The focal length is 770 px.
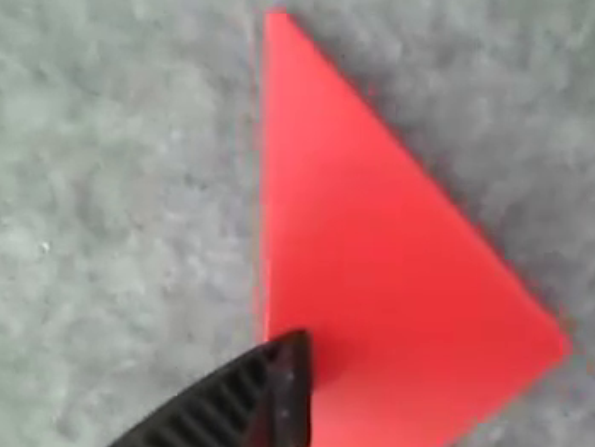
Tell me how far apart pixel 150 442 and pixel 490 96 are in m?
0.070

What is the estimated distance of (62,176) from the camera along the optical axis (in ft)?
0.414

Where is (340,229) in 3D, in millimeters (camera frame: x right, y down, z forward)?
(6, 1, 115)

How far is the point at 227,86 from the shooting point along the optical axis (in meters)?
0.121

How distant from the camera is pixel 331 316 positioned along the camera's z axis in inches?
4.62

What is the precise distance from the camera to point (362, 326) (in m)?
0.117

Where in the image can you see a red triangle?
[375,285]

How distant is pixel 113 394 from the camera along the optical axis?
13.5 centimetres

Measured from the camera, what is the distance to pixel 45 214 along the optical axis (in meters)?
0.128

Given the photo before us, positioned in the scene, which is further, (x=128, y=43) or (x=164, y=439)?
(x=128, y=43)

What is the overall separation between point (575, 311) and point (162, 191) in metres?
0.070

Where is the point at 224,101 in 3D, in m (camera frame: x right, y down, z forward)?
(-0.011, -0.019, 0.122)

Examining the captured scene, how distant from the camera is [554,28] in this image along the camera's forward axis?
0.376ft

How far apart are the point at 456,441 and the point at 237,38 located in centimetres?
7.7

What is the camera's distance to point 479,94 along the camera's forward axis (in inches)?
4.65

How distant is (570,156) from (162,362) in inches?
2.95

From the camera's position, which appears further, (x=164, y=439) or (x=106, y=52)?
(x=106, y=52)
